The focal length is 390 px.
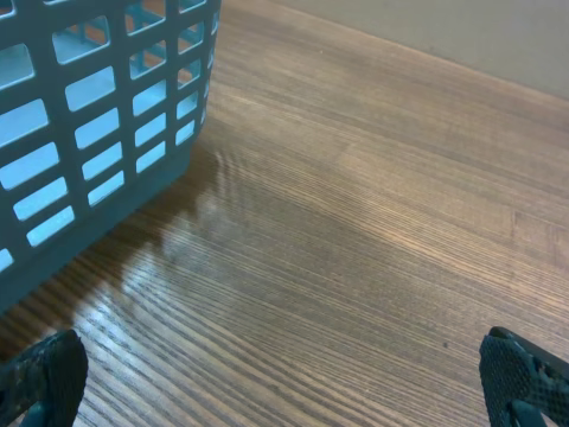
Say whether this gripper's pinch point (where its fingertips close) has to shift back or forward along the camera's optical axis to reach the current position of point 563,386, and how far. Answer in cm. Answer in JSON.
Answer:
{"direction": "back", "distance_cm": 2.8}

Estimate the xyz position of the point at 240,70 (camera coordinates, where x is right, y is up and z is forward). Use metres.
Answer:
(-0.051, 0.163, 0.438)

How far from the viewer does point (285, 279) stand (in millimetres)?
263

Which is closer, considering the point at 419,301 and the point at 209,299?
the point at 209,299

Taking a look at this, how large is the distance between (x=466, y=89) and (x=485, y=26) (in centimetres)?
9.2

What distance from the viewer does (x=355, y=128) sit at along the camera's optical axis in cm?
39.4

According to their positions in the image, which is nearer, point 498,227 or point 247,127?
point 498,227

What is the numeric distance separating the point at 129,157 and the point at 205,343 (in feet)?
0.39

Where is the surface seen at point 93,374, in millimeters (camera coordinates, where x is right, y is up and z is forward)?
(-103, -87, 206)

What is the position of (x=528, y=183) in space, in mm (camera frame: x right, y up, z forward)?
(239, 30, 375)

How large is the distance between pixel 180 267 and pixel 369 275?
0.13 metres

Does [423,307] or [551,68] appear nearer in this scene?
[423,307]

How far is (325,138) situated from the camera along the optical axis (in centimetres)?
37.6

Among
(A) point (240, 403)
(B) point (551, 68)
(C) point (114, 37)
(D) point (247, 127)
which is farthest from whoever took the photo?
(B) point (551, 68)

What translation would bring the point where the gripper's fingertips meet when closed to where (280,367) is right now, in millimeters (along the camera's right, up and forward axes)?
(-2, -55, 128)

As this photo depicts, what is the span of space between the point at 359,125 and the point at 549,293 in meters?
0.23

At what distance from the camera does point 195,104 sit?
10.35 inches

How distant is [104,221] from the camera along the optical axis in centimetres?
25.3

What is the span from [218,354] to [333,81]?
34.5 cm

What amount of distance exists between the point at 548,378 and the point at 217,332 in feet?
0.62

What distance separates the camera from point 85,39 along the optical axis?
13.24 inches

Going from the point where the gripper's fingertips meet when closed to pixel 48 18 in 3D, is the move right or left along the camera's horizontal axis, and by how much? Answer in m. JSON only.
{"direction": "left", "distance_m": 0.083}

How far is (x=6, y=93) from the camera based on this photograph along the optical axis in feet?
0.45

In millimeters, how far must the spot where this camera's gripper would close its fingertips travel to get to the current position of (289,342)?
145

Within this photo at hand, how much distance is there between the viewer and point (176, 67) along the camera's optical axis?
216 mm

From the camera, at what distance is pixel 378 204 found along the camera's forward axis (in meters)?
0.33

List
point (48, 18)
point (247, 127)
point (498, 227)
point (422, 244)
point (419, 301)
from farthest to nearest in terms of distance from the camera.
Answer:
point (247, 127)
point (498, 227)
point (422, 244)
point (419, 301)
point (48, 18)
